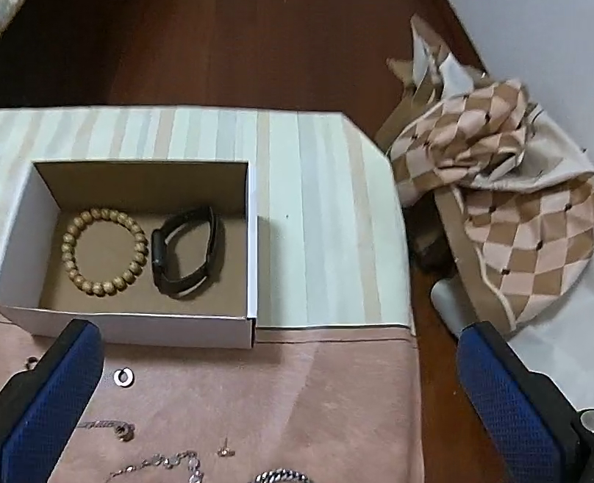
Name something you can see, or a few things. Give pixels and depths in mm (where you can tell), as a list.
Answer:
- pink cloth (342, 405): 312 mm
- black wristband (185, 252): 355 mm
- small stud (224, 451): 288 mm
- open cardboard box (18, 243): 286 mm
- wooden bead bracelet (106, 252)

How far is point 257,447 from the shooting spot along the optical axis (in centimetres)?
29.2

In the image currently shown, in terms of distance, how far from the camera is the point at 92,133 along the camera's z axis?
0.41m

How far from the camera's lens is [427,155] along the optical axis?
0.66 meters

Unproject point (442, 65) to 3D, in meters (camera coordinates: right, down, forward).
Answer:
(0.298, -0.351, 0.836)

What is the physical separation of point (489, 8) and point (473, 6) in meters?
0.10

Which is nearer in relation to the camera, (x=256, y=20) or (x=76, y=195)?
(x=76, y=195)

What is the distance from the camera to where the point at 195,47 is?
3.733 feet

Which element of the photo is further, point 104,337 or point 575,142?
point 575,142

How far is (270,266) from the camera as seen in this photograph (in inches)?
14.17

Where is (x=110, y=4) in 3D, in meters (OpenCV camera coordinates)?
(-0.595, -0.746, 1.216)

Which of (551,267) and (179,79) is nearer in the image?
(551,267)

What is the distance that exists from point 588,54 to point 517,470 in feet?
2.90

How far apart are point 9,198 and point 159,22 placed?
1.03 meters

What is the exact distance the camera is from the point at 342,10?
4.238ft

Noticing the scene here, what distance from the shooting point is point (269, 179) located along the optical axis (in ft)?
1.31

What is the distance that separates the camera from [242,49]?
3.775 feet

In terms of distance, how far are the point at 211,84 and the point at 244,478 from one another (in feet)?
3.23
